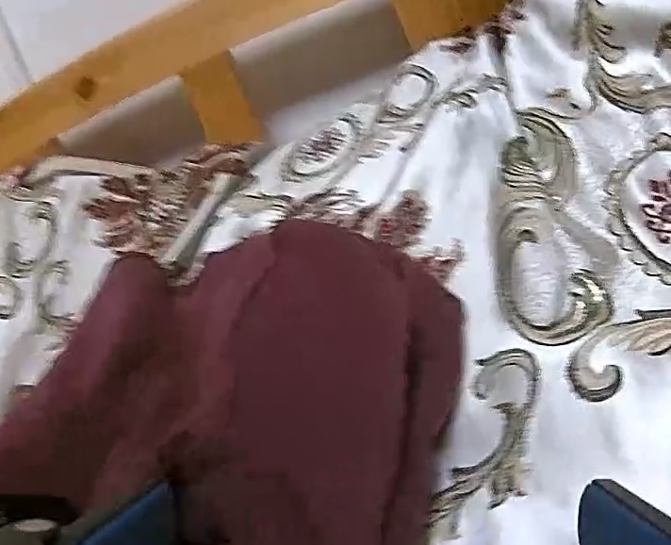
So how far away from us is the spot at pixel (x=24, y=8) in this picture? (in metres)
0.624 m
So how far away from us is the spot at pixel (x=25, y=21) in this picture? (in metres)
0.629 m
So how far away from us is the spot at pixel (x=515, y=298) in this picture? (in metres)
0.294 m
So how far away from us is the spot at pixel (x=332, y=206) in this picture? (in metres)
0.395 m
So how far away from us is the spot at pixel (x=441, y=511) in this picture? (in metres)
0.220 m
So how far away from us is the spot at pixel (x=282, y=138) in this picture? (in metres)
0.604 m
